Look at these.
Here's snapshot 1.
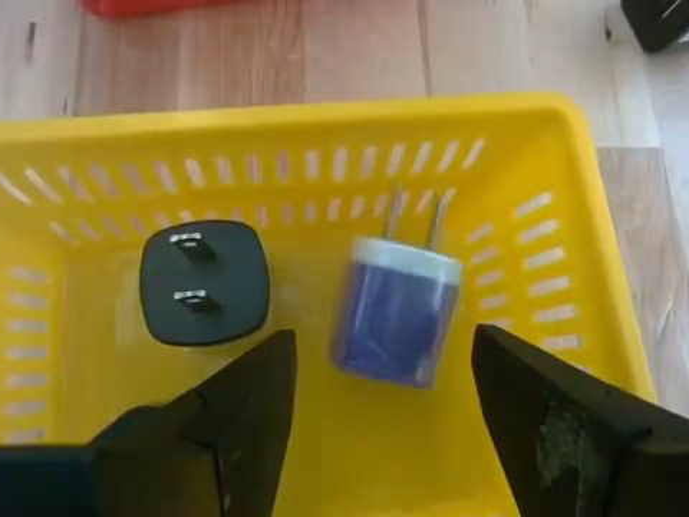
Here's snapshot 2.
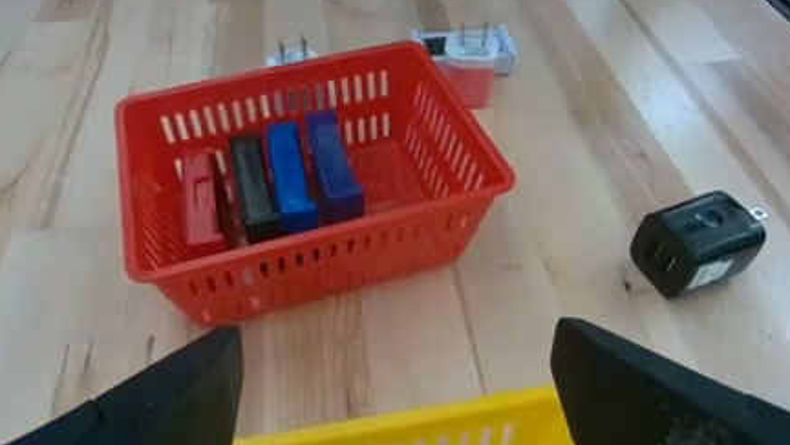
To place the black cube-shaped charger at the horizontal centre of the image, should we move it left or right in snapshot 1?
right

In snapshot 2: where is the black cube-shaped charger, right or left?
right

